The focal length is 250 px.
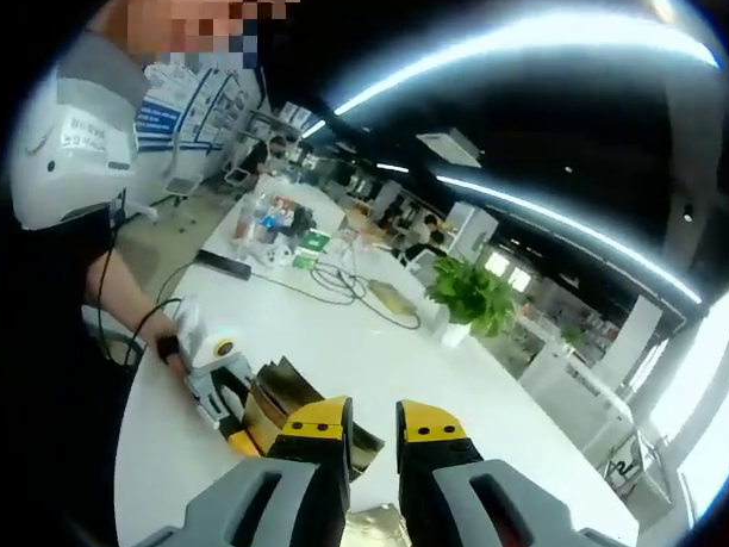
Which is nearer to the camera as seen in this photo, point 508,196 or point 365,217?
point 365,217

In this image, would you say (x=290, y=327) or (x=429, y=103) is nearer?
(x=290, y=327)

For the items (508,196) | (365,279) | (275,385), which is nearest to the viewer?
(275,385)

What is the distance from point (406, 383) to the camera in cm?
54.9

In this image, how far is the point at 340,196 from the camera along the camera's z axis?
18.587 ft

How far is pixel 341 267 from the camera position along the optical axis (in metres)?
1.092

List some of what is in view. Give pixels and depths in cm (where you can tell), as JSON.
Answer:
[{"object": "gold mask packet", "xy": [373, 536]}, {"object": "mask box", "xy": [287, 397], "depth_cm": 18.4}]

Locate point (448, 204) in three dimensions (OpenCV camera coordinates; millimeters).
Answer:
(1932, -1621, 5509)

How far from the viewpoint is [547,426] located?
0.597 meters

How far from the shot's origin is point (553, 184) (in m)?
2.719

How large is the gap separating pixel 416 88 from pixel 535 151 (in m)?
1.796

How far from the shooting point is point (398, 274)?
1.493 m

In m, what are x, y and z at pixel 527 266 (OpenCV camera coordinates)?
(3.585, -0.179, 4.780)

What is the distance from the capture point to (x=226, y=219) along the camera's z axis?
900mm

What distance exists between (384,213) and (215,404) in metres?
5.542

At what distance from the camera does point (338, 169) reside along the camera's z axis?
18.106 ft

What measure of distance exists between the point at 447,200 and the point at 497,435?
5668 mm

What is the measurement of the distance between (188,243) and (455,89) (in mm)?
3409
